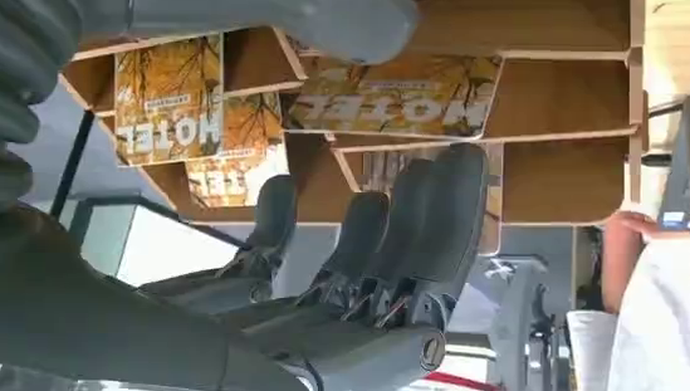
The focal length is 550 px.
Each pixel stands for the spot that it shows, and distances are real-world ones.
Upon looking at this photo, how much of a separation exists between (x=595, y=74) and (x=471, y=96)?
0.172 ft

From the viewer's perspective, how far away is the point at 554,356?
2.016 m

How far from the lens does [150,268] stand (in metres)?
3.276

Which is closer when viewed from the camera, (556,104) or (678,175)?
(556,104)

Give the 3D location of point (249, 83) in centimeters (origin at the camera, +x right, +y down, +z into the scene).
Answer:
(-3.2, -3.8, 19.3)

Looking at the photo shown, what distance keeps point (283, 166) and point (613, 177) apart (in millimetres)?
125

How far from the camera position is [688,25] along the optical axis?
0.898 ft

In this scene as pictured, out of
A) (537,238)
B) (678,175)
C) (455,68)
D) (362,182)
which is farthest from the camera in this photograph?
(537,238)

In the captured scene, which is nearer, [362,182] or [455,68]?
[455,68]

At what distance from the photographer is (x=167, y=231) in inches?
132.54

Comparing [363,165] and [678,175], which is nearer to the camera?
[363,165]

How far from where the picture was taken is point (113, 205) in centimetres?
341.4

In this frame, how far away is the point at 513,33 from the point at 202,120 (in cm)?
10.9

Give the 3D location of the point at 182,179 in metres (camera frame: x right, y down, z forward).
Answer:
(-0.072, -0.007, 0.254)

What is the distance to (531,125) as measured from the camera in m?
0.166

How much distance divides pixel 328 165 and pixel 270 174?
24 millimetres

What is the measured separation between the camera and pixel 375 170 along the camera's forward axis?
0.686 ft

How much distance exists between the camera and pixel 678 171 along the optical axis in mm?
398

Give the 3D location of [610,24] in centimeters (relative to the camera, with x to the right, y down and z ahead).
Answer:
(7.2, -4.7, 14.3)

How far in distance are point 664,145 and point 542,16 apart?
11.46 inches

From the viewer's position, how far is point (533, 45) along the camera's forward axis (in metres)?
0.148

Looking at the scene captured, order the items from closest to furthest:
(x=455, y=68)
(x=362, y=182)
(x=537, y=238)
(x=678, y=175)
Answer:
(x=455, y=68)
(x=362, y=182)
(x=678, y=175)
(x=537, y=238)

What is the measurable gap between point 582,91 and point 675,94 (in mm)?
221
